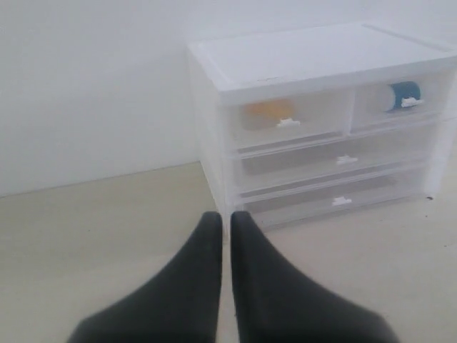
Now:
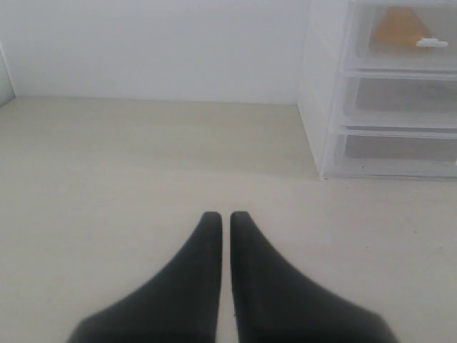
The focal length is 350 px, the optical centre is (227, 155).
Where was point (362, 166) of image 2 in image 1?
[262, 222]
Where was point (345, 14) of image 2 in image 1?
[215, 111]
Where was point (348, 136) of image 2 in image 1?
[244, 204]
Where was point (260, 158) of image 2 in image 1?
[173, 232]
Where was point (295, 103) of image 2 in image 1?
[198, 159]
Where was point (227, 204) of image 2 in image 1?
hidden
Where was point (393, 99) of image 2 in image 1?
[271, 166]
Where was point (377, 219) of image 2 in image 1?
hidden
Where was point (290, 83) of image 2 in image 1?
[189, 144]
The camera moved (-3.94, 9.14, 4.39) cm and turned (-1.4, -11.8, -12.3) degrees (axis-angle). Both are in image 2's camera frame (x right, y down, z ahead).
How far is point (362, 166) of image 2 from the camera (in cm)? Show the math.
Match in image 1: (262, 222)
Lens distortion: small
Corrected for the turn = (262, 222) rotated by (1.4, 11.8, 12.3) degrees = (321, 230)
Shift in y = 230 - 166 = 64 px
Pixels from centre = 230 - 155 = 75 px
Depth = (focal length × move down - pixels from centre × move ahead) / shift = (350 × 9.14 - 75 × 4.39) / 64 = (3199 - 329.25) / 64 = 2869.75 / 64 = 44.8 cm
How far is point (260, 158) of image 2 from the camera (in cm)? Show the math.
Match in image 1: (173, 232)
Lens distortion: small
Corrected for the turn = (173, 232) rotated by (1.4, 11.8, 12.3) degrees = (231, 217)
Shift in y = 217 - 158 = 59 px
Pixels from centre = 217 - 155 = 62 px
Depth = (focal length × move down - pixels from centre × move ahead) / shift = (350 × 9.14 - 62 × 4.39) / 59 = (3199 - 272.18) / 59 = 2926.82 / 59 = 49.6 cm
